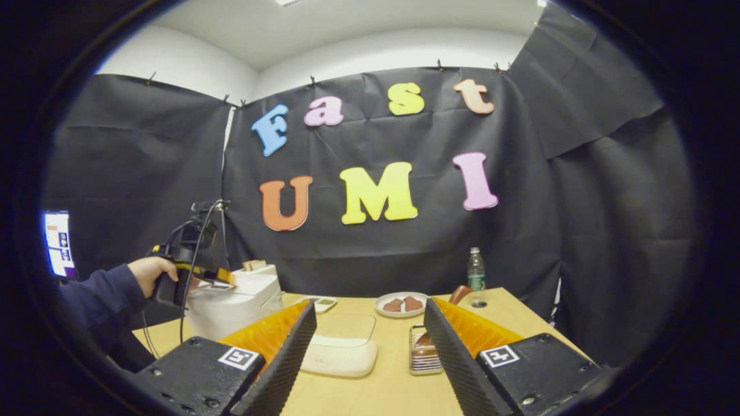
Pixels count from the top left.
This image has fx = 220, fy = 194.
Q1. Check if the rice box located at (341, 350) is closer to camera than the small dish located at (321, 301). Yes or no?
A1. yes

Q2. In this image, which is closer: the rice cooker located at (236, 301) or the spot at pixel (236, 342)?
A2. the spot at pixel (236, 342)

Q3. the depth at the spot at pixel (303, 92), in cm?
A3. 116.5 cm

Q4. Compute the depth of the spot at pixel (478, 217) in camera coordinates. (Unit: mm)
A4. 891 mm

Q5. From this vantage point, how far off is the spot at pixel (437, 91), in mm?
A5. 1057 mm

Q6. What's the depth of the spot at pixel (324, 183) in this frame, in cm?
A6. 106.6 cm

